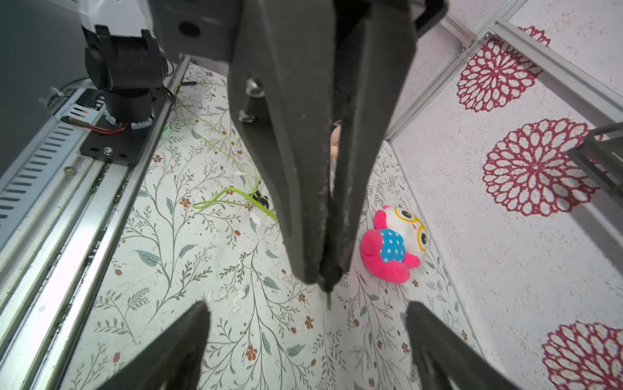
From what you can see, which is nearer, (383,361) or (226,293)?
(226,293)

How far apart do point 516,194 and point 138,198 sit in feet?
2.584

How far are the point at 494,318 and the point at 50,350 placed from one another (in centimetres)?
78.0

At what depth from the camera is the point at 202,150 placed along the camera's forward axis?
43.5 centimetres

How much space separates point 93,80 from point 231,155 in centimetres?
22.2

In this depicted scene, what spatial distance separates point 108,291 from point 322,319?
0.296 metres

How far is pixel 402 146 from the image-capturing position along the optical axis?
0.863 m

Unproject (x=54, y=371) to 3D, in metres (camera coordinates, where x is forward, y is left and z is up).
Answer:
(0.214, 0.250, -0.166)

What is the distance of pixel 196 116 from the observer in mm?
475

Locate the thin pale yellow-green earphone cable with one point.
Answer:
(217, 199)

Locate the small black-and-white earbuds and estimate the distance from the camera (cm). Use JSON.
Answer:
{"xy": [260, 197], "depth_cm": 42.6}

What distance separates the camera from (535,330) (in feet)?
1.502

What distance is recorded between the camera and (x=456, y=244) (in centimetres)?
62.5

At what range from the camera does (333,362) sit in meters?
0.337

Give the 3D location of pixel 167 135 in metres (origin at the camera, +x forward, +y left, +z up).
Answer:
(0.417, 0.272, 0.100)

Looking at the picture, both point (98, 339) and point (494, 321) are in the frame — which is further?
point (494, 321)

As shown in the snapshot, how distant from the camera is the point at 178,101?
0.475 metres

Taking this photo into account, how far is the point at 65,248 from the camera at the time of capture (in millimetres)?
266

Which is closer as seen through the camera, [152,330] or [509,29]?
[152,330]
